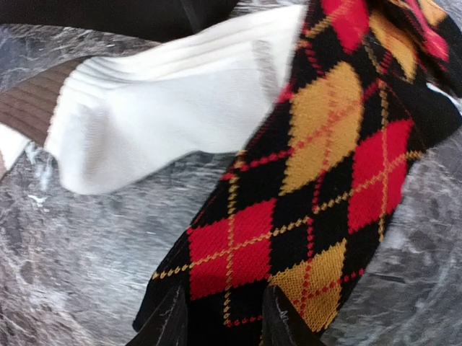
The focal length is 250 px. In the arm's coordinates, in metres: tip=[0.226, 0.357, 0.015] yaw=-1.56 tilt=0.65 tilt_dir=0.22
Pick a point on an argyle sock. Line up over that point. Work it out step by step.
Argyle sock: pixel (296, 216)
Going straight down, the gripper lands at: (225, 298)
Offset right in the image ≈ 0.029 m
Offset up in the image ≈ 0.035 m
Image right, in the arm's axes = (cos(yaw), sin(yaw)) = (cos(-1.56), sin(-1.56)) = (0.011, -1.000)
Image up, in the arm's axes = (-sin(yaw), cos(yaw)) = (1.000, 0.011)
Move = offset right × image right + offset up × image up = 0.029 × (0.011, -1.000) + 0.035 × (1.000, 0.011) = (0.035, -0.029) m
Target = tip + move = (0.226, 0.357) + (0.035, -0.029) = (0.261, 0.328) m
Length of the move = √(0.035² + (-0.029)²) = 0.045 m
Lined up before moving (within 0.02 m)? 0.045 ≥ 0.02, so no
